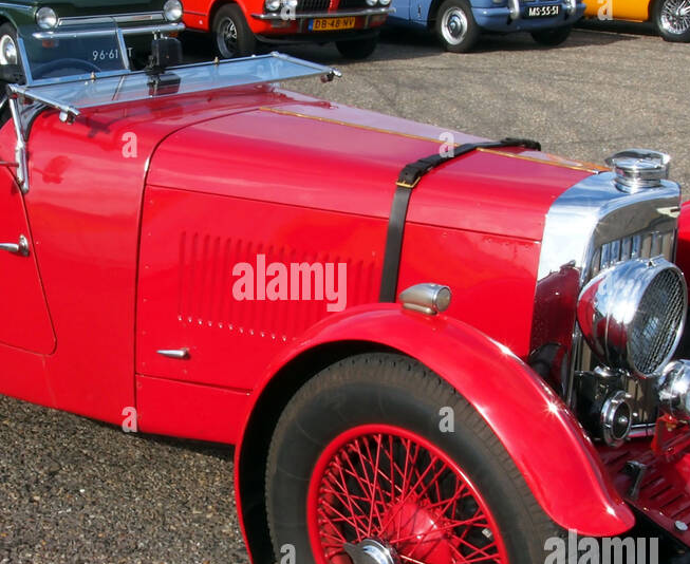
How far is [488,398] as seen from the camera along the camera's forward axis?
7.74ft

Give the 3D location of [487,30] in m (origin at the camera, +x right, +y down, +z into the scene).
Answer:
(1.66, -2.95, 13.30)

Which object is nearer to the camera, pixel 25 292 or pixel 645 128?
pixel 25 292

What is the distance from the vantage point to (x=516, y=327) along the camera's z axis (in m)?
2.78

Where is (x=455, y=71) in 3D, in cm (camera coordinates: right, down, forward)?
(119, -227, 1224)

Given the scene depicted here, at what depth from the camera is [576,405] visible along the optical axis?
9.36ft

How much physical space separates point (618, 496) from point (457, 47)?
1167 cm

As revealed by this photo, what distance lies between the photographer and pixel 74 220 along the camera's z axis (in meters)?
3.30

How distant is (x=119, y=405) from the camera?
11.0 ft

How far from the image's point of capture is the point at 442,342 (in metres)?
2.46

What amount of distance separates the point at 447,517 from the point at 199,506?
1.20 meters

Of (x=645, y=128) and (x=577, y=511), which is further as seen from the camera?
(x=645, y=128)

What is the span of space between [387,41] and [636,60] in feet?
10.9

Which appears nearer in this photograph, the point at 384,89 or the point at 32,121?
the point at 32,121

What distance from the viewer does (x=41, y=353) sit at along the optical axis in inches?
137

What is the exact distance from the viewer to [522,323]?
2.77 m

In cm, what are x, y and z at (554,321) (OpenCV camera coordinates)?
(51, 10, 277)

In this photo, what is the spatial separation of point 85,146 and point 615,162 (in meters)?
1.53

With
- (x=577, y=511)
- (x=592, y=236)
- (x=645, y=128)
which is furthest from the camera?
(x=645, y=128)

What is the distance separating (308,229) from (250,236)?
0.58 ft

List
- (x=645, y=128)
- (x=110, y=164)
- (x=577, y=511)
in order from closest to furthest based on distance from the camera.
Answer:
(x=577, y=511) → (x=110, y=164) → (x=645, y=128)

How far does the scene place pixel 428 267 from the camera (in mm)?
2884

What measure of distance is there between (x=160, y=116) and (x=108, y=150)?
0.25 m
